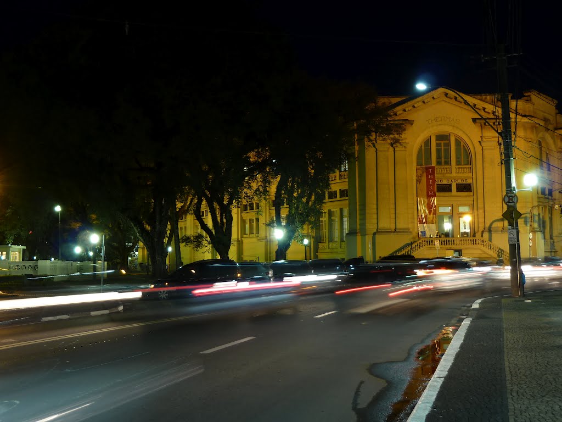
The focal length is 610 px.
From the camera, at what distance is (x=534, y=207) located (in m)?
56.1

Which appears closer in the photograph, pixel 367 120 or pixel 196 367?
pixel 196 367

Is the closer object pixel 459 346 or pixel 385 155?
pixel 459 346

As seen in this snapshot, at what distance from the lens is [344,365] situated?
9.48 meters

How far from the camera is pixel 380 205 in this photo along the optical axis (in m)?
55.4

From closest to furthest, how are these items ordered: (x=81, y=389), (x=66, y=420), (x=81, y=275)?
(x=66, y=420) → (x=81, y=389) → (x=81, y=275)

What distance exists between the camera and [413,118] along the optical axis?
56.4 meters

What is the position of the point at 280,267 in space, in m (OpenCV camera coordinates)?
(-0.05, 3.10, 33.66)

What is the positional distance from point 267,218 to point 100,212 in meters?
30.9

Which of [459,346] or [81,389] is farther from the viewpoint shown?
[459,346]

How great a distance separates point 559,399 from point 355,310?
1198 centimetres

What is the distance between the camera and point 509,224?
21.6m

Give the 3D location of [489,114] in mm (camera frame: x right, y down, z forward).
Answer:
(18211, -8447, 53344)

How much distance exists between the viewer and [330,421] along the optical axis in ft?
20.8

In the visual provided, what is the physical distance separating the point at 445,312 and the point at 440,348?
6.85m

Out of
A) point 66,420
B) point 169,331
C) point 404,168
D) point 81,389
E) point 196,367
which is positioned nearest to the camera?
point 66,420

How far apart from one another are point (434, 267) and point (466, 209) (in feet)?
54.7

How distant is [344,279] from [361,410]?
29.3 meters

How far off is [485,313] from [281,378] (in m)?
9.92

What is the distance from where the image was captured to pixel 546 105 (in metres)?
60.4

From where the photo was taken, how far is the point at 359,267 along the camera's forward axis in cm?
3388

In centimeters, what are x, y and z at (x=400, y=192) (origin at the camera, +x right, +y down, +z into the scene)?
(1083, -172, 5550)

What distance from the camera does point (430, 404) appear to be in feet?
21.5
